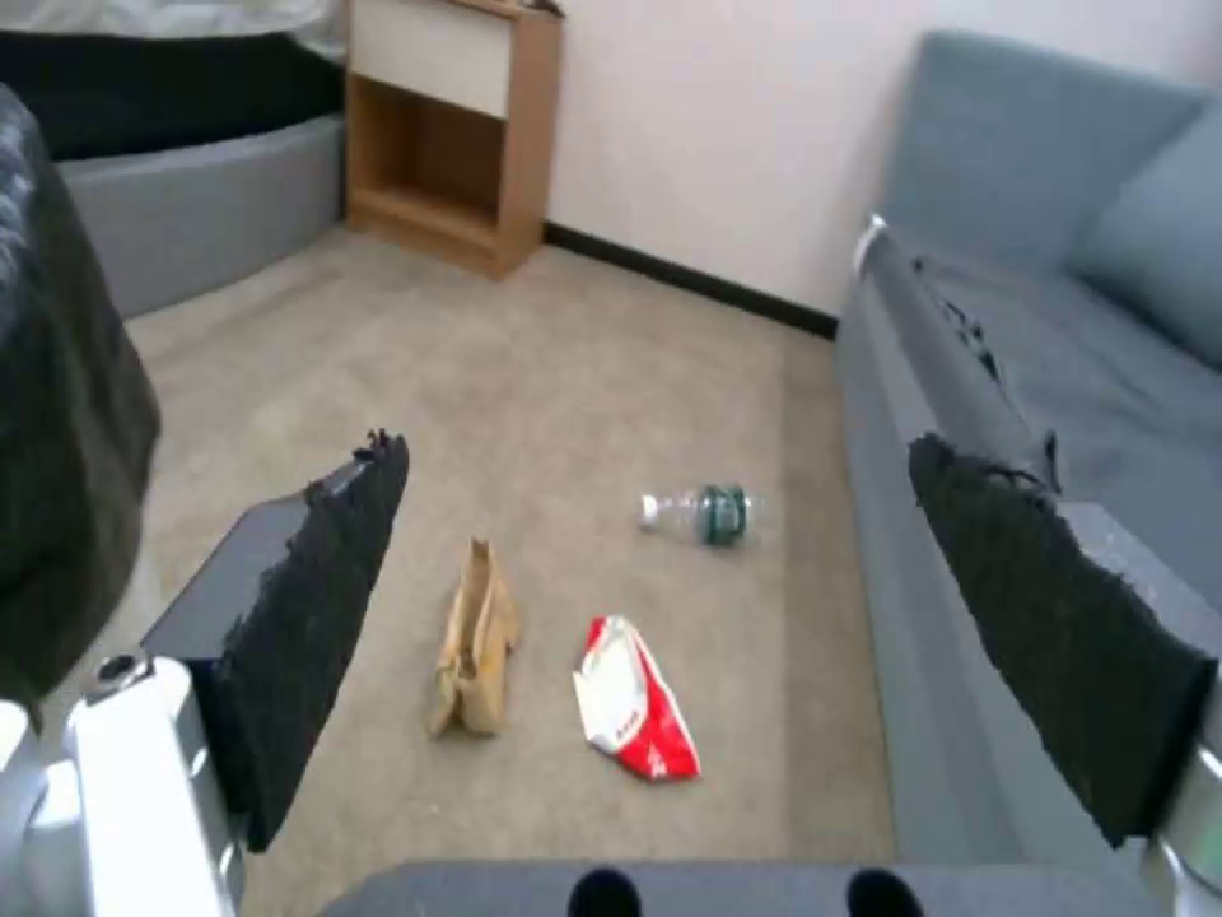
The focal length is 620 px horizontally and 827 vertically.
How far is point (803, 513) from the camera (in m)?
1.012
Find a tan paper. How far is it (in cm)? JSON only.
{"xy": [485, 622], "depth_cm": 64.2}
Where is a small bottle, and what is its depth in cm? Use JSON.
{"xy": [714, 513], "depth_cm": 87.4}
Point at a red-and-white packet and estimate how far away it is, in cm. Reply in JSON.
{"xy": [634, 724], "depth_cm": 61.2}
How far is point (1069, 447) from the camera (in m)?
0.516
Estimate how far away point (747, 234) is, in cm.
161.1
